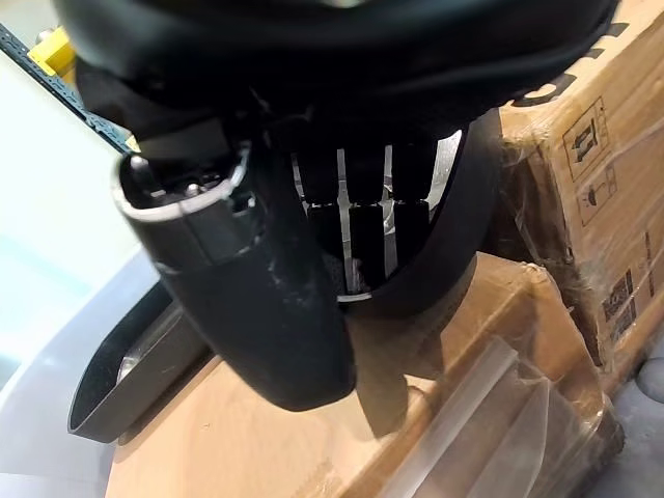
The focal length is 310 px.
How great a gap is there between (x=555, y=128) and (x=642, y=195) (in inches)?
3.78

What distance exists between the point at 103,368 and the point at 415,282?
323mm

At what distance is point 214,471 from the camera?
179mm

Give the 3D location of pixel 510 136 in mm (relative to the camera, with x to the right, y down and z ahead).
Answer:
(84, -57, 147)

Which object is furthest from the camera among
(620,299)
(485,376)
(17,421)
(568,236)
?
(17,421)

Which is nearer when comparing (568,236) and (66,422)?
(568,236)

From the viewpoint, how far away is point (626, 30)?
5.86 inches

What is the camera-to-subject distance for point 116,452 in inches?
9.92

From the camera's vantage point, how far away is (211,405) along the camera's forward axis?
0.22m

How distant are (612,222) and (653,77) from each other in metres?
0.07

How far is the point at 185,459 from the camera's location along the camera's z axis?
20.1cm

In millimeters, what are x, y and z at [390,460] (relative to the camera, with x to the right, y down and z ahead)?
(24, 79, 123)

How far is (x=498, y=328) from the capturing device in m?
0.13

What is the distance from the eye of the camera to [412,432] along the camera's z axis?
124 mm

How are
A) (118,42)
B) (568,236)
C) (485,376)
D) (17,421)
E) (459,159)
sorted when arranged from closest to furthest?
(118,42)
(459,159)
(485,376)
(568,236)
(17,421)

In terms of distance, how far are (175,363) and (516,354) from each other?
23.7 cm

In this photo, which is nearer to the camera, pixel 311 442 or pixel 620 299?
pixel 311 442

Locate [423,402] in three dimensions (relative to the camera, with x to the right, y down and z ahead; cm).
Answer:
(3.8, 5.9, 12.8)

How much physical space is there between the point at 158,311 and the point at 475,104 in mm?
342

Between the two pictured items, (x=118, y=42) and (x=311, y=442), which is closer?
(x=118, y=42)

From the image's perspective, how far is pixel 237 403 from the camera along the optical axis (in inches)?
7.99

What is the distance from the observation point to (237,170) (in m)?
0.05

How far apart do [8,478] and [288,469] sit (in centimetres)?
24.1
